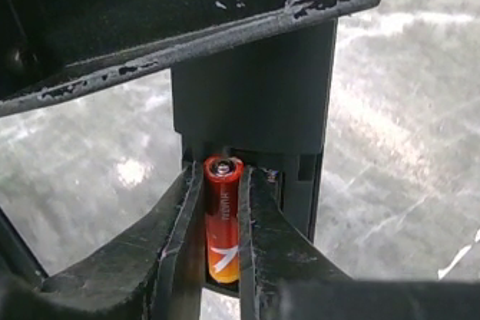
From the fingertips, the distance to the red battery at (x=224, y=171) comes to 0.7cm.
